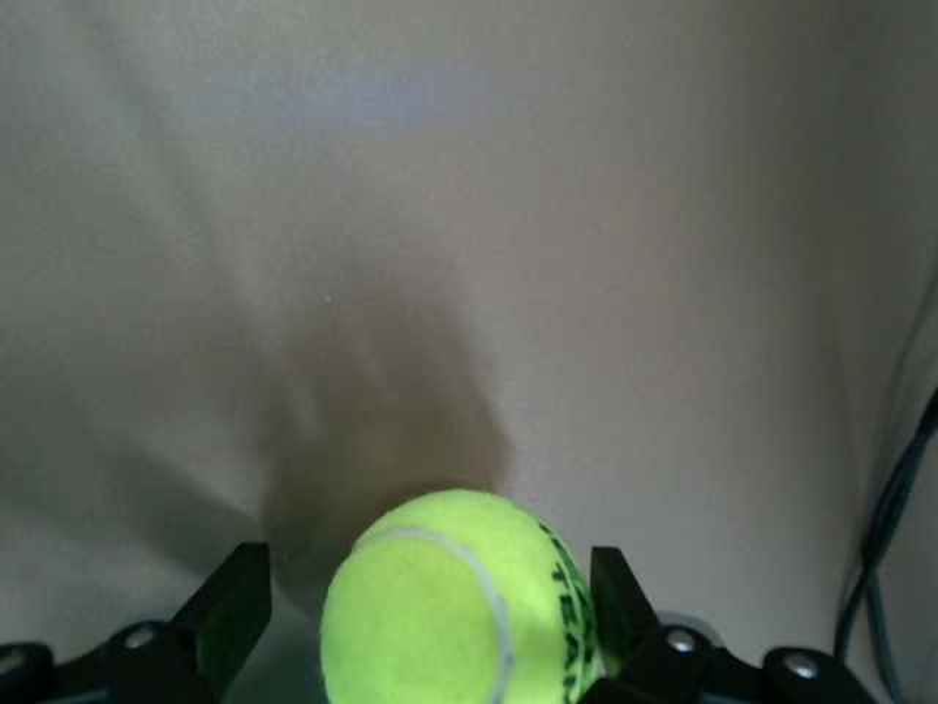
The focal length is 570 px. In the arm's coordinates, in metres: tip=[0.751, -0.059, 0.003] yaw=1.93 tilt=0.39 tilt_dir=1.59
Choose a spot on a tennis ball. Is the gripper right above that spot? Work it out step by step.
Tennis ball: at (458, 602)
Where the gripper would land: (427, 547)
Offset right in the picture ≈ -0.009 m, ignoring height (the point only appears right of the landing spot because of the viewpoint)
Offset up in the picture ≈ 0.019 m, ignoring height (the point only appears below the landing spot because of the viewpoint)
Picture right, in the arm's axes = (cos(yaw), sin(yaw)) = (cos(1.93), sin(1.93)) = (-0.352, 0.936)
Picture up, in the arm's axes = (-sin(yaw), cos(yaw)) = (-0.936, -0.352)
Move = offset right × picture right + offset up × picture up = -0.009 × (-0.352, 0.936) + 0.019 × (-0.936, -0.352) = (-0.015, -0.015) m
Target = tip + move = (0.751, -0.059) + (-0.015, -0.015) = (0.736, -0.074) m
Length of the move = √((-0.015)² + (-0.015)²) = 0.021 m
Lined up (within 0.02 m)? 0.021 ≥ 0.02, so no
